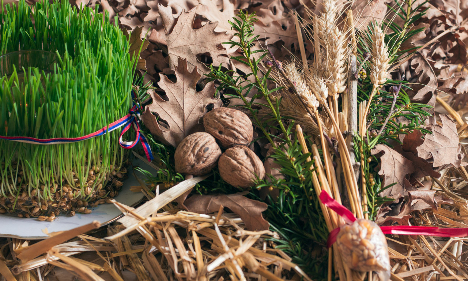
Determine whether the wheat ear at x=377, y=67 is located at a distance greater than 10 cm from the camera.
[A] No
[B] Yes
[B] Yes

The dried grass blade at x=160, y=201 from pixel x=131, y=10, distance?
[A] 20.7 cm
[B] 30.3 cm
[A] 20.7 cm

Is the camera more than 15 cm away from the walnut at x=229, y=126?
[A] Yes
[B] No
[A] Yes

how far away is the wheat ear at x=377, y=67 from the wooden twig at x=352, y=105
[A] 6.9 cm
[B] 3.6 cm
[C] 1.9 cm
[B] 3.6 cm

